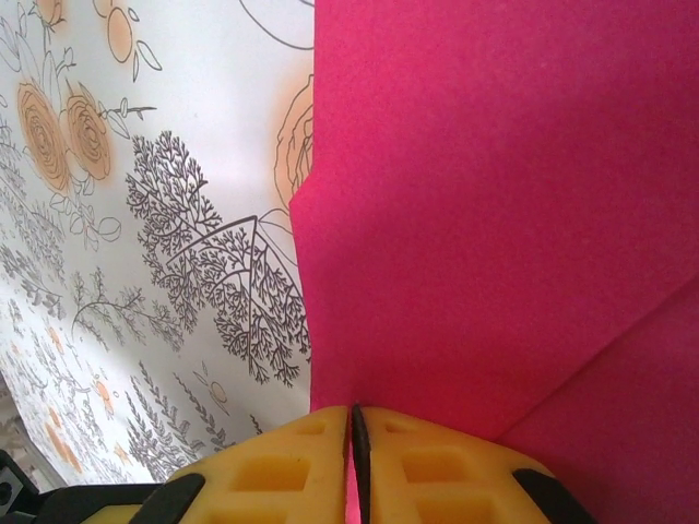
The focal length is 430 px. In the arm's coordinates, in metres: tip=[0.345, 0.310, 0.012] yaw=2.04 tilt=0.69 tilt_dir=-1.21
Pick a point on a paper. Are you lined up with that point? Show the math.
Paper: pixel (493, 218)
Spot straight below the gripper: (358, 424)
Error right in the image ≈ 0.026 m
Error up in the image ≈ 0.051 m
Image right, in the arm's axes = (cos(yaw), sin(yaw)) = (cos(2.04), sin(2.04)) = (-0.452, 0.892)
Image up, in the arm's axes = (-sin(yaw), cos(yaw)) = (-0.892, -0.452)
Move = error right × image right + error up × image up = 0.026 × (-0.452, 0.892) + 0.051 × (-0.892, -0.452) = (-0.057, 0.000) m
Goal = tip + move = (0.345, 0.310) + (-0.057, 0.000) = (0.288, 0.310) m
Distance to move = √((-0.057)² + 0.000²) = 0.057 m
Lined up (within 0.02 m)? 0.057 ≥ 0.02, so no
